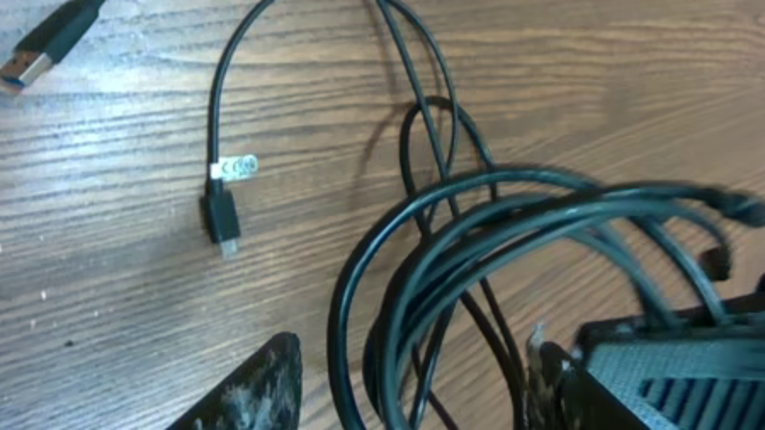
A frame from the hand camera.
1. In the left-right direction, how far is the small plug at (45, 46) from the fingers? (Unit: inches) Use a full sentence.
To line the gripper up with the small plug at (45, 46), it needs to move 5.3 in left.
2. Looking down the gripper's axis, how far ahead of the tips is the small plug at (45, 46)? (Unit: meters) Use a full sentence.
In the pointing direction, the distance still to close between the jaws and the small plug at (45, 46) is 0.126 m.
